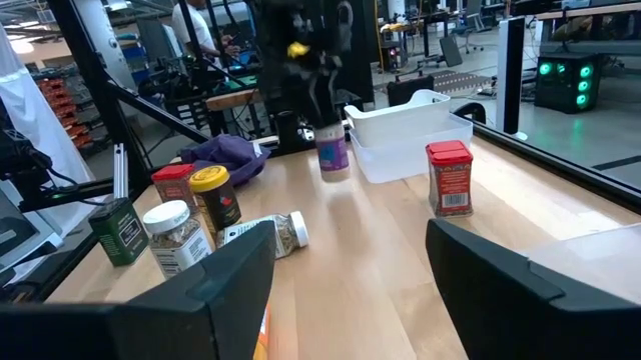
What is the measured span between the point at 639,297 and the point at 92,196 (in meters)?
0.968

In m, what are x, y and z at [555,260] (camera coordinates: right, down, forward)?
(0.238, 0.085, 0.324)

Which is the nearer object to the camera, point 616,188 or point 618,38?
point 616,188

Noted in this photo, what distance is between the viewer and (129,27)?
4006mm

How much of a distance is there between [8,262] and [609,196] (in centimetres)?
171.0

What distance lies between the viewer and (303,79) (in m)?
0.437

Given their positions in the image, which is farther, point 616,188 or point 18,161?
point 18,161

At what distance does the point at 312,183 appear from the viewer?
23.25 inches

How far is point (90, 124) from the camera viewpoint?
4201mm

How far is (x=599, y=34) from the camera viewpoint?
10.388ft

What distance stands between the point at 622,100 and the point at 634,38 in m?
0.614

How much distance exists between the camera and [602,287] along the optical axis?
0.286 meters

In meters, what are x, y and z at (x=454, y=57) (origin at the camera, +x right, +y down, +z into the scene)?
(1.804, -1.619, 4.342)

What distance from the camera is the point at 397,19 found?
4.404 m

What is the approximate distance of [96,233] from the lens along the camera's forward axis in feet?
1.452

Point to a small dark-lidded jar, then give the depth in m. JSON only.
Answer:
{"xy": [331, 150], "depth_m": 0.494}

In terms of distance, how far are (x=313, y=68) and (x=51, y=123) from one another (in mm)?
3812

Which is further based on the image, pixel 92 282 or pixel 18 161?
pixel 18 161
